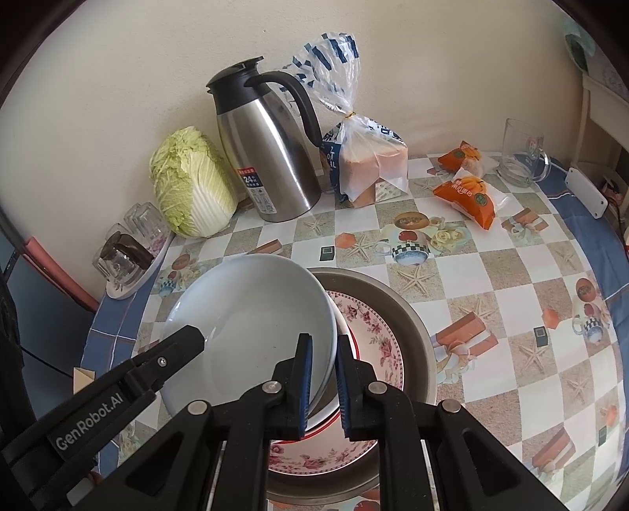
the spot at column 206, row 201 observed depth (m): 0.369
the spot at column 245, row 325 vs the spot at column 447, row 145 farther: spot at column 447, row 145
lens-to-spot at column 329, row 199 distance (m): 0.419
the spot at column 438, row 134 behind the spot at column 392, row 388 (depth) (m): 0.317
